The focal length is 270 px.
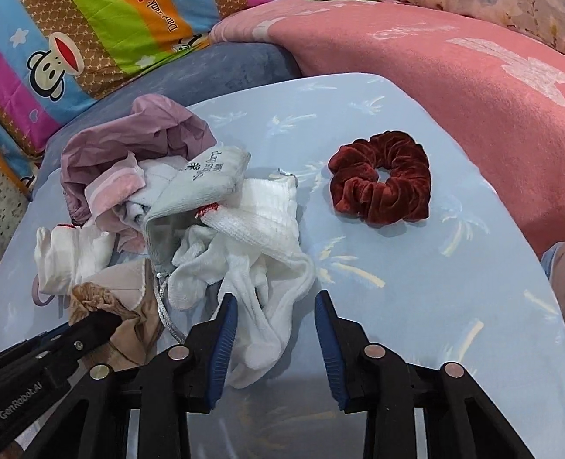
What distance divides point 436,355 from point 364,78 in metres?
0.348

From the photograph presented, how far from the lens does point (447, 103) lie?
0.287m

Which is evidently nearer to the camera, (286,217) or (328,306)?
(328,306)

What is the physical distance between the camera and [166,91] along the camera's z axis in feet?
1.706

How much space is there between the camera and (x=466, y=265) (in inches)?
5.34

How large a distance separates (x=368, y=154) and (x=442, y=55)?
9.73 inches

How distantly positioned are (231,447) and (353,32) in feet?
1.793

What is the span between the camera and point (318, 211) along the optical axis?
184 mm

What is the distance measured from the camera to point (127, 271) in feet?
0.492

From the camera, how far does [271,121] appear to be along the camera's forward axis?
0.908 ft

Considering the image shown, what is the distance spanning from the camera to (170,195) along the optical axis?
12.6cm

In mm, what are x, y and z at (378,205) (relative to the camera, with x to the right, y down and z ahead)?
(57, -15, 154)

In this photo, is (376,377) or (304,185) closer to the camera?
(376,377)

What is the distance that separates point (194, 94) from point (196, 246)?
0.532 m

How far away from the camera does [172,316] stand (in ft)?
0.484

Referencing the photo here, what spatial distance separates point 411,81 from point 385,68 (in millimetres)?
52

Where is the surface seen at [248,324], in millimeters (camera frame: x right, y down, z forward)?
(-15, 42, 114)

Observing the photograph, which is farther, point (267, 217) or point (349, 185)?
point (349, 185)

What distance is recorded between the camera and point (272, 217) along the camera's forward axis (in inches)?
5.74

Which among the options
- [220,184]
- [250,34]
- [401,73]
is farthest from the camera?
[250,34]

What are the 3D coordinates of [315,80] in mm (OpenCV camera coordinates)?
(47, -209, 337)

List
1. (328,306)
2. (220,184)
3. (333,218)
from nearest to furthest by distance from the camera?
1. (328,306)
2. (220,184)
3. (333,218)

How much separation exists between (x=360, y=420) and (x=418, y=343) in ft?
0.159
